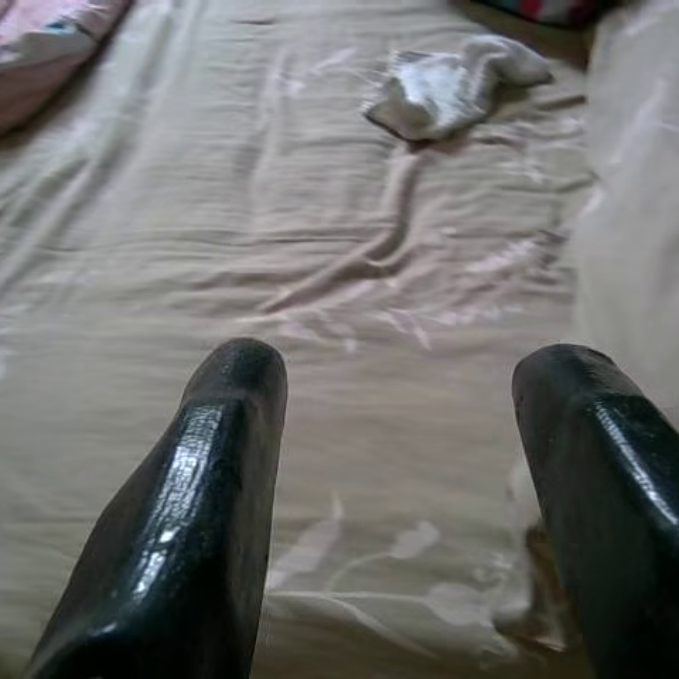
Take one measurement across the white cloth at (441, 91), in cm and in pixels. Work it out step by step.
Physical span ~ 22.5 cm
Endpoints: (365, 110), (550, 65)
Apparent span = sqrt((550 - 365)**2 + (110 - 65)**2) = 190 px
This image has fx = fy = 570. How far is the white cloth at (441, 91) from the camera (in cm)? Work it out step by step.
Depth = focal length * physical span / apparent span = 570 * 22.5 / 190 = 67.5 cm
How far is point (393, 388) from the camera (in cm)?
42.1
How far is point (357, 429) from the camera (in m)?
0.400
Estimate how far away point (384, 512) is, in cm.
35.9
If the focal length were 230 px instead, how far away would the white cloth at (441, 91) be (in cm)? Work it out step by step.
Depth = focal length * physical span / apparent span = 230 * 22.5 / 190 = 27.2 cm
